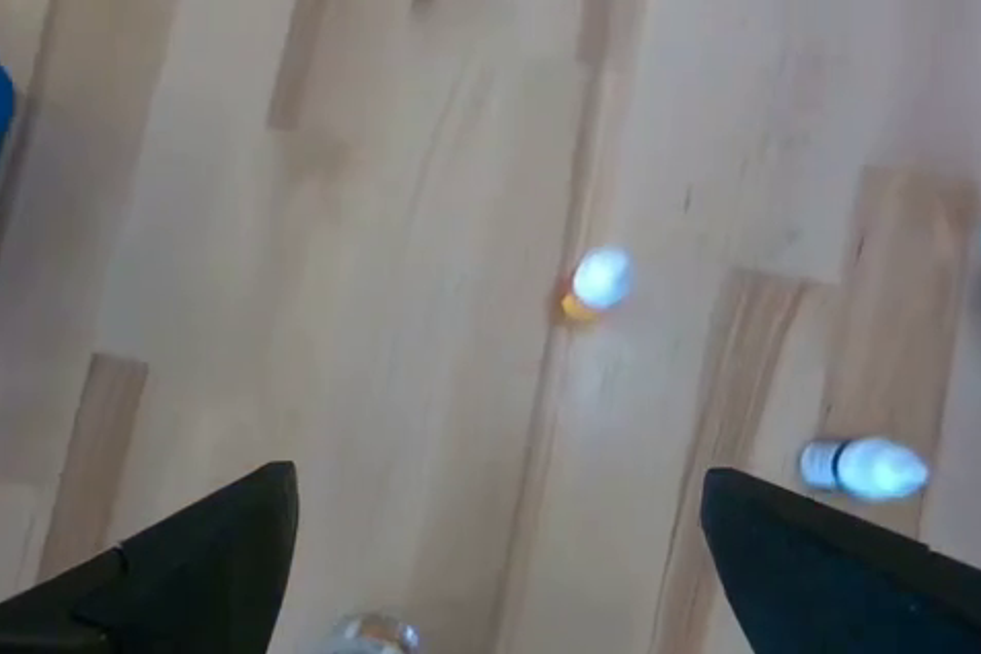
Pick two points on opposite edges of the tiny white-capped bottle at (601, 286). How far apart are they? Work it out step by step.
Physical span ≈ 1.8 cm
Endpoints: (572, 273), (624, 297)
Span in pixels = √((624 − 572)² + (297 − 273)²) = 57 px
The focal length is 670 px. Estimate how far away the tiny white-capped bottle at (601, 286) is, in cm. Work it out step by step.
Depth = focal length × physical span ÷ span in pixels = 670 × 1.8 ÷ 57 = 21.2 cm
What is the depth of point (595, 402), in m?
0.242
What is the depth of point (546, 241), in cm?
24.7
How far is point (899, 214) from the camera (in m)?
0.246
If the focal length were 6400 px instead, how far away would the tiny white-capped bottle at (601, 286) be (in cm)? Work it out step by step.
Depth = focal length × physical span ÷ span in pixels = 6400 × 1.8 ÷ 57 = 202.1 cm
